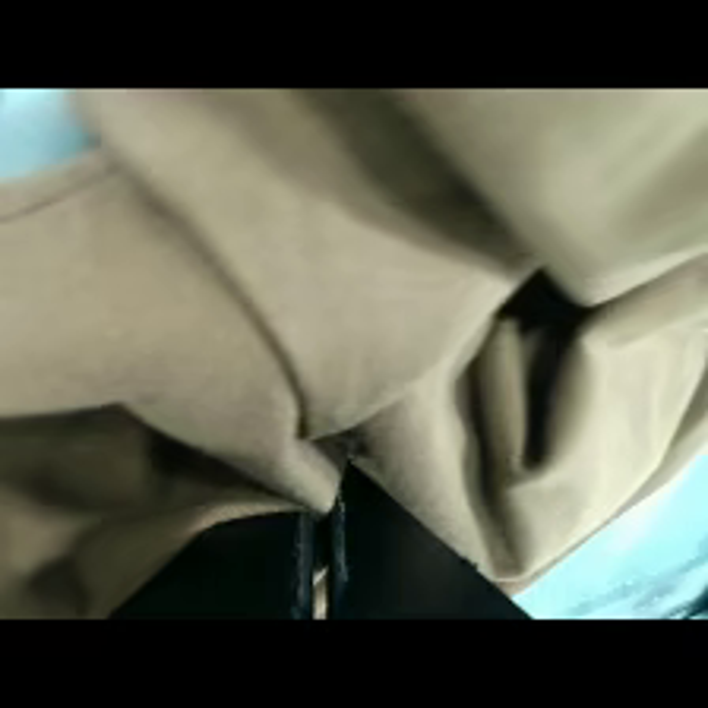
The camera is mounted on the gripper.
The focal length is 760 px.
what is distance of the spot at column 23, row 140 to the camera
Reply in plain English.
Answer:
The spot at column 23, row 140 sits 10.6 centimeters from the camera.
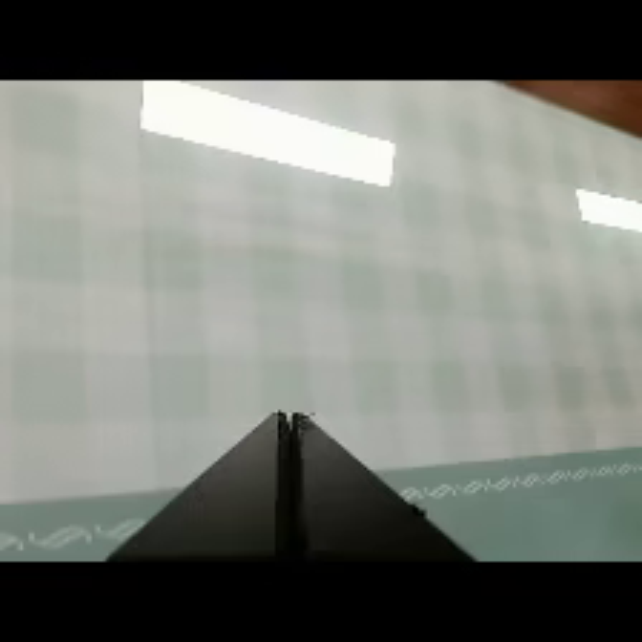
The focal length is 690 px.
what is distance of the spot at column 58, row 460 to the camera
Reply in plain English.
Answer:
The spot at column 58, row 460 sits 37.4 centimeters from the camera.
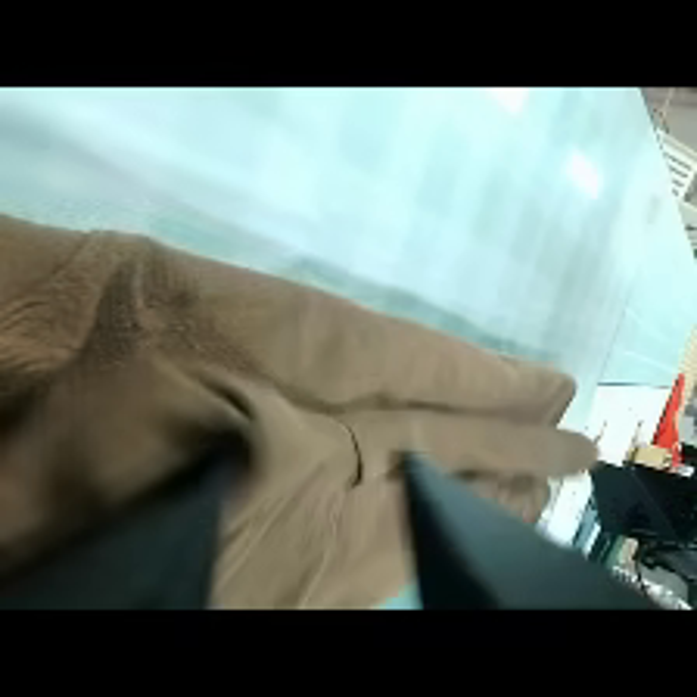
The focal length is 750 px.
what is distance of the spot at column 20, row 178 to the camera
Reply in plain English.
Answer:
The spot at column 20, row 178 sits 17.9 centimeters from the camera.
